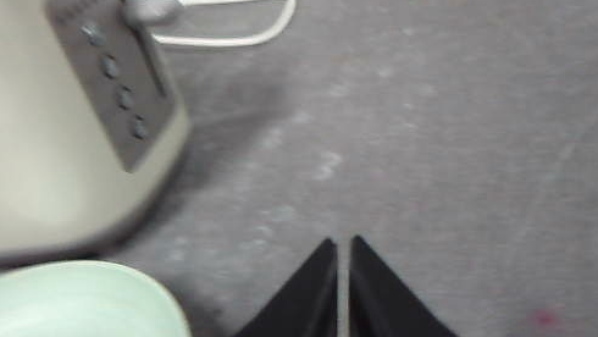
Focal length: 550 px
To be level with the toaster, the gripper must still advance 17.0 cm.
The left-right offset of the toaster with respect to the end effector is 14.6 cm left.
